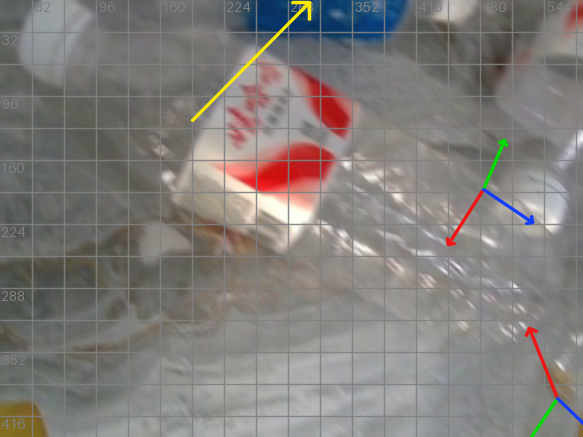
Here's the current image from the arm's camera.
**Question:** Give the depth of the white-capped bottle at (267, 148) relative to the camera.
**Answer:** It's roughly 18.5 cm from the lens.

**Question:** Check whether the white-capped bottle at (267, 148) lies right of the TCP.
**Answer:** no

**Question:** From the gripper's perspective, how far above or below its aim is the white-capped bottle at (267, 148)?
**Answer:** You need 1.8 cm up.

